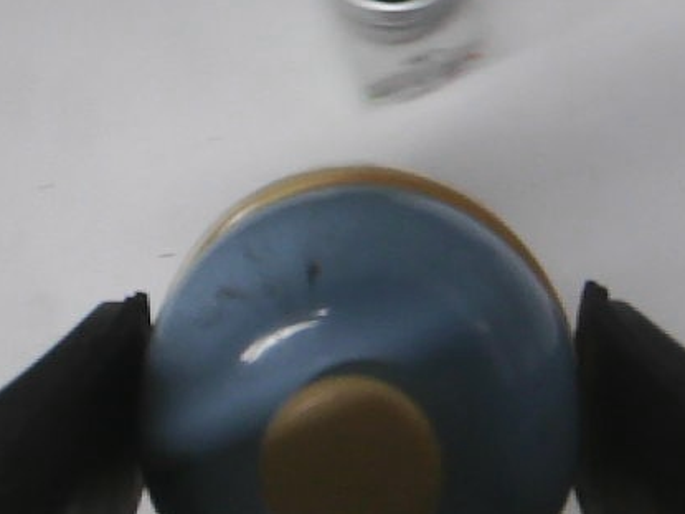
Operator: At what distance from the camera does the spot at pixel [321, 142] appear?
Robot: 0.229 meters
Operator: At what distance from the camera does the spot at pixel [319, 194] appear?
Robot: 0.102 meters
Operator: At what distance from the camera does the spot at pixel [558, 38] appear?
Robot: 0.222 meters
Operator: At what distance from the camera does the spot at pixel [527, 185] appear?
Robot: 0.222 meters
